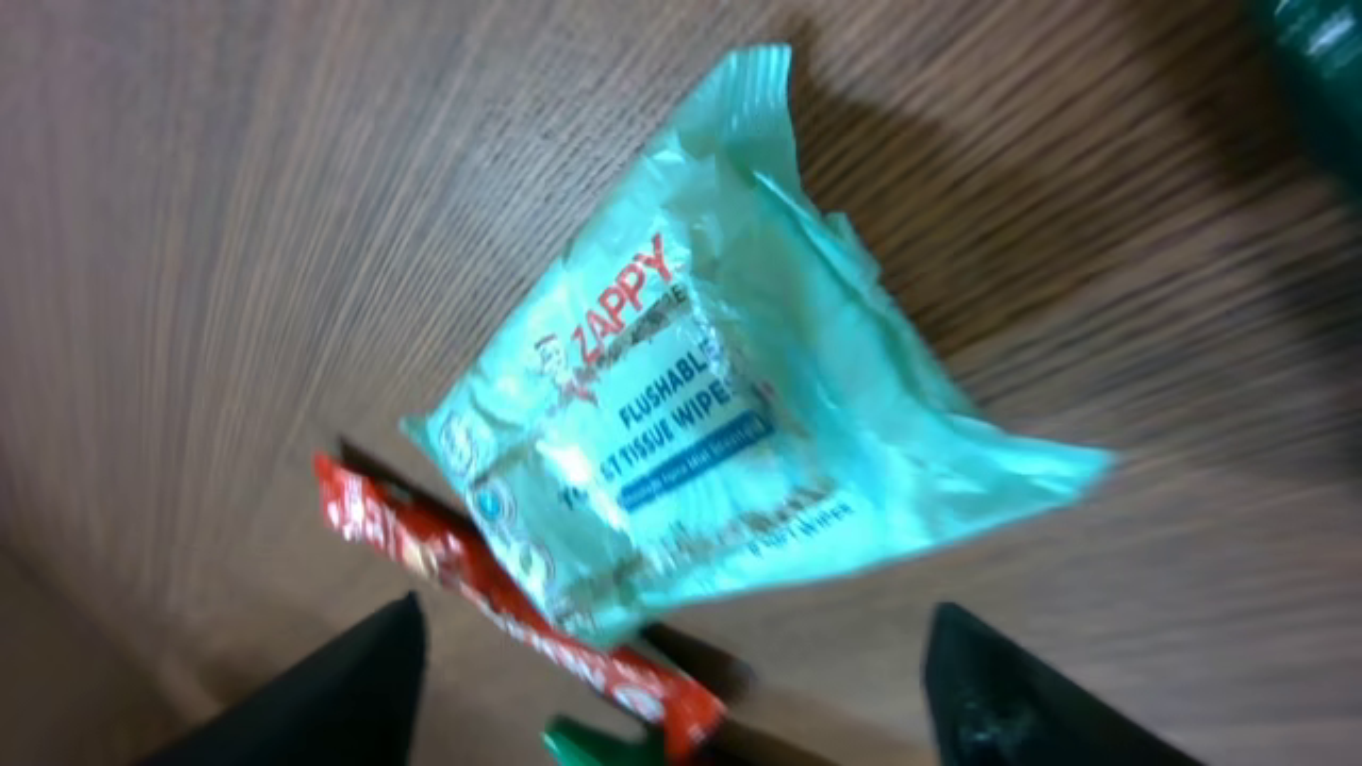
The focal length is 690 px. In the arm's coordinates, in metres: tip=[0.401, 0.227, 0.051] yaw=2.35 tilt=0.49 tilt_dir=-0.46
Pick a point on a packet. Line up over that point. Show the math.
Packet: pixel (707, 437)
Spot straight below the gripper: (753, 500)
Offset right in the image: about -0.009 m
Offset up in the image: about 0.011 m
Image right, in the arm's axes = (cos(yaw), sin(yaw)) = (cos(2.35), sin(2.35)) = (-0.703, 0.711)
Image up, in the arm's axes = (-sin(yaw), cos(yaw)) = (-0.711, -0.703)
Move = offset right * image right + offset up * image up = -0.009 * (-0.703, 0.711) + 0.011 * (-0.711, -0.703) = (-0.001, -0.014) m
New position = tip + move = (0.401, 0.227) + (-0.001, -0.014) = (0.400, 0.213) m
Distance to move = sqrt((-0.001)^2 + (-0.014)^2) = 0.014 m
Lined up before the move (within 0.02 m)? 0.014 < 0.02, so yes
